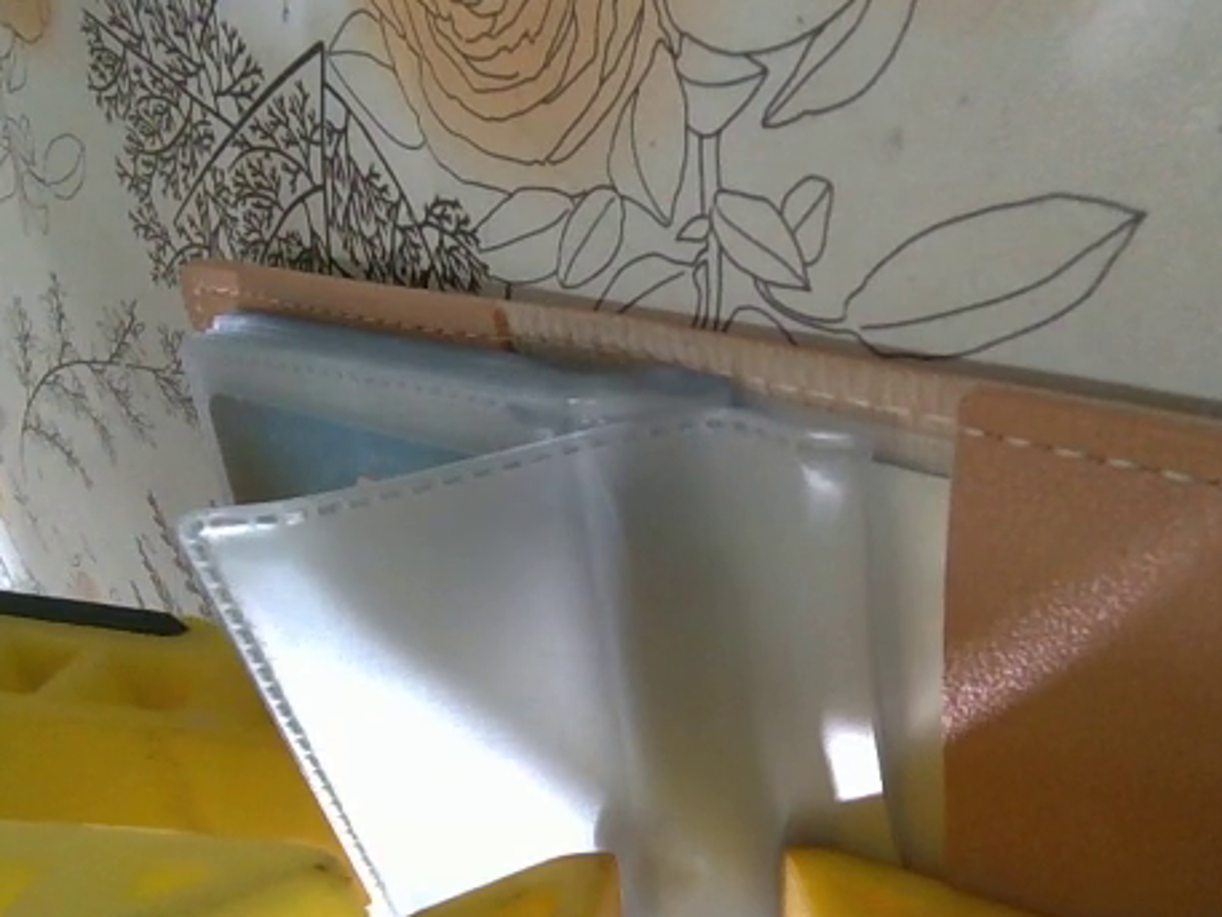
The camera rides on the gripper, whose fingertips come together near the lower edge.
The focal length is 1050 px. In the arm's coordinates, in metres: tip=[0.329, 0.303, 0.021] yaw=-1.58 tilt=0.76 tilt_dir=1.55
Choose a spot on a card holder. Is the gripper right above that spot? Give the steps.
Card holder: at (592, 637)
Where the gripper would land: (717, 890)
Gap right in the image ≈ -0.012 m
Gap up in the image ≈ 0.023 m
Image right, in the arm's axes = (cos(yaw), sin(yaw)) = (cos(-1.58), sin(-1.58)) = (-0.009, -1.000)
Image up, in the arm's axes = (-sin(yaw), cos(yaw)) = (1.000, -0.009)
Move = gap right * image right + gap up * image up = -0.012 * (-0.009, -1.000) + 0.023 * (1.000, -0.009) = (0.023, 0.012) m
Target = tip + move = (0.329, 0.303) + (0.023, 0.012) = (0.352, 0.315) m
Length of the move = sqrt(0.023^2 + 0.012^2) = 0.026 m
Lined up (within 0.02 m)? 0.026 >= 0.02, so no
